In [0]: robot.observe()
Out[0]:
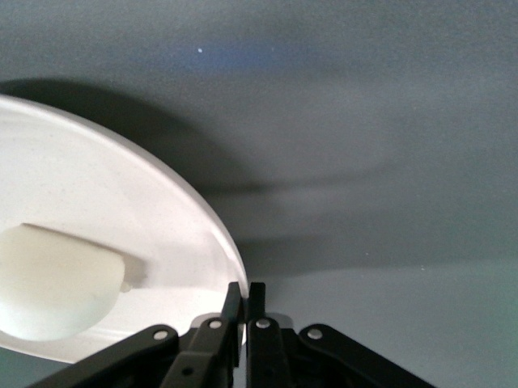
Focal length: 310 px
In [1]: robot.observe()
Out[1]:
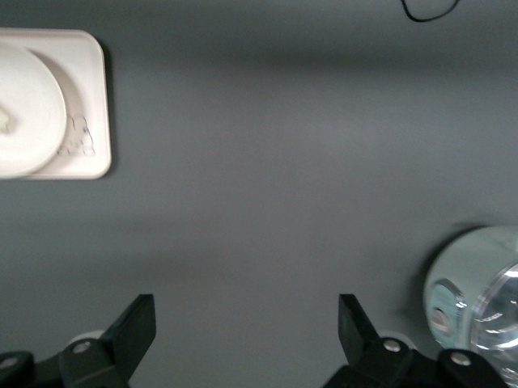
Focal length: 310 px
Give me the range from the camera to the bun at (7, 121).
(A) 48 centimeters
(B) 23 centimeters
(A) 48 centimeters

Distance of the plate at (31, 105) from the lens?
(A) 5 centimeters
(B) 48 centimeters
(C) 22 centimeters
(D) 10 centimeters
(B) 48 centimeters

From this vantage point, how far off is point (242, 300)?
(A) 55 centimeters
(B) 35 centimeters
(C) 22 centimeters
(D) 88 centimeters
(A) 55 centimeters

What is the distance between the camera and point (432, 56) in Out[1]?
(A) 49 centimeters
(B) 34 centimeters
(A) 49 centimeters

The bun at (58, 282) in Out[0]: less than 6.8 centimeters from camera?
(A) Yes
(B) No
(B) No

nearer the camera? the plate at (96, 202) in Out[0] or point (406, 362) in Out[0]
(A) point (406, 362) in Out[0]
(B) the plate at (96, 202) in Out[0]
(B) the plate at (96, 202) in Out[0]

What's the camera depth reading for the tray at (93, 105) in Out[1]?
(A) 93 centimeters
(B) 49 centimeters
(B) 49 centimeters

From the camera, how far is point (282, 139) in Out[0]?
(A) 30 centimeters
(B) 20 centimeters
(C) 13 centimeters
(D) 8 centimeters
(C) 13 centimeters

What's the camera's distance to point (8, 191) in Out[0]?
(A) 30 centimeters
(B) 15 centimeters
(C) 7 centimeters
(B) 15 centimeters

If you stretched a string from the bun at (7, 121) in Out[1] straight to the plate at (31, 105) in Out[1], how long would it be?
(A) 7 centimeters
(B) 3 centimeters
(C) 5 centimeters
(C) 5 centimeters

